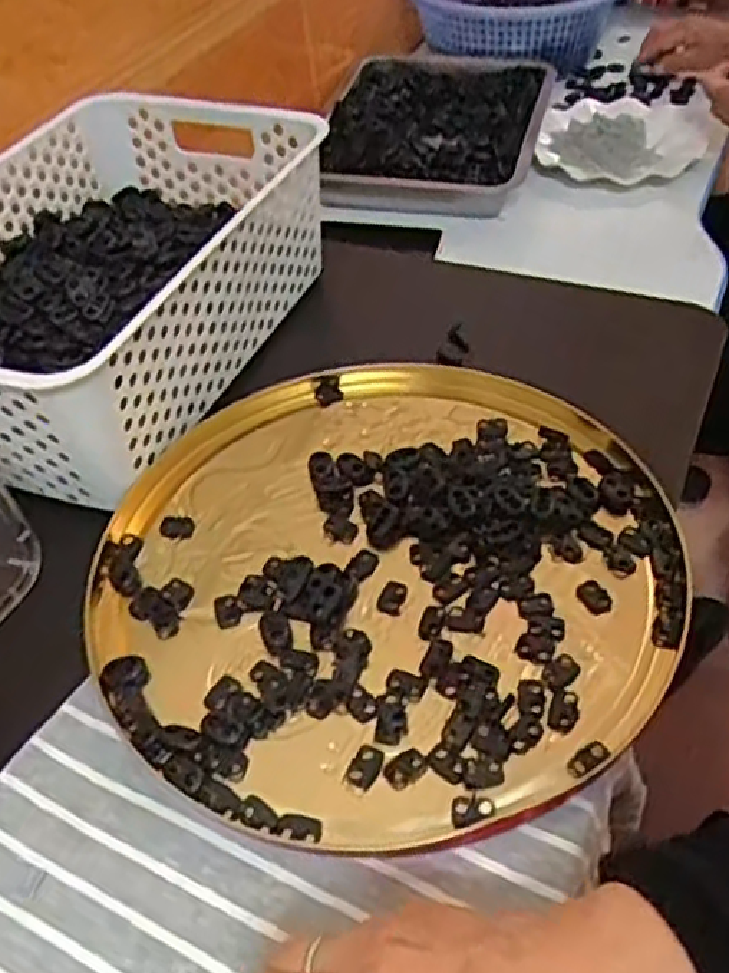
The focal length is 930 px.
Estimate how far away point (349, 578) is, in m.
0.475
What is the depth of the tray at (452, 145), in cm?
103.4
